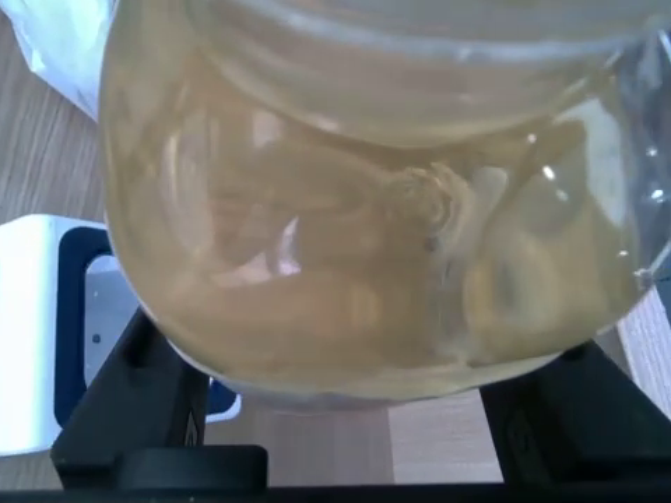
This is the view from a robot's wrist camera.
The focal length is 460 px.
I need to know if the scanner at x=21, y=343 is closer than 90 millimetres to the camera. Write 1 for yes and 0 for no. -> 0
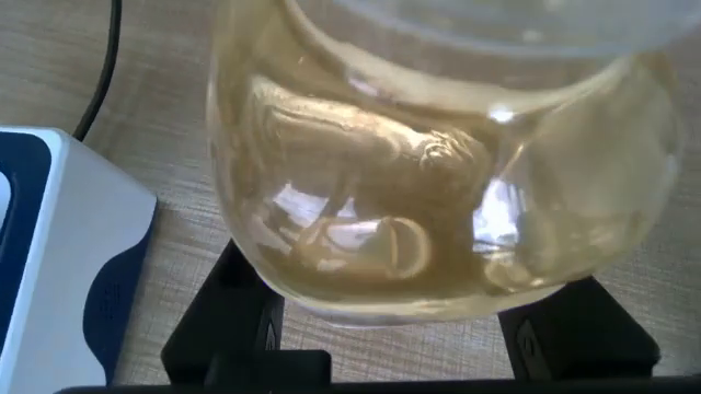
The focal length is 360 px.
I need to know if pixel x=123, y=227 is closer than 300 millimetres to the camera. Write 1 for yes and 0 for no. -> 1
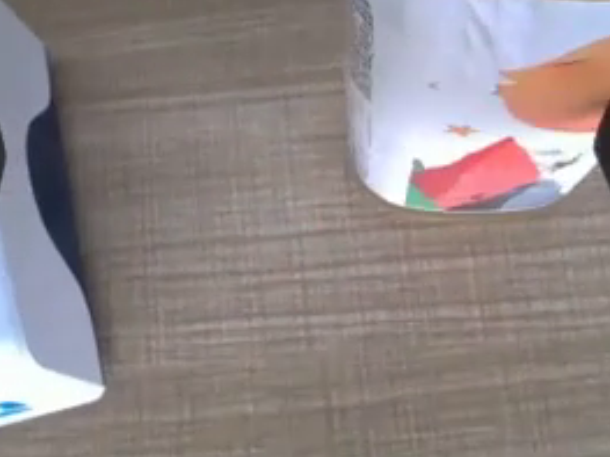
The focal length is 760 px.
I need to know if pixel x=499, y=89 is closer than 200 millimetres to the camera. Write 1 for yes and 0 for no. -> 1
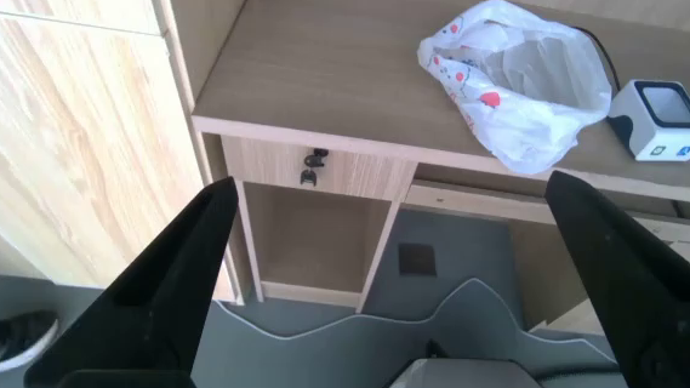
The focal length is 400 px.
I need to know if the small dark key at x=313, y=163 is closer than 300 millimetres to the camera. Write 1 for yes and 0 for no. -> 0
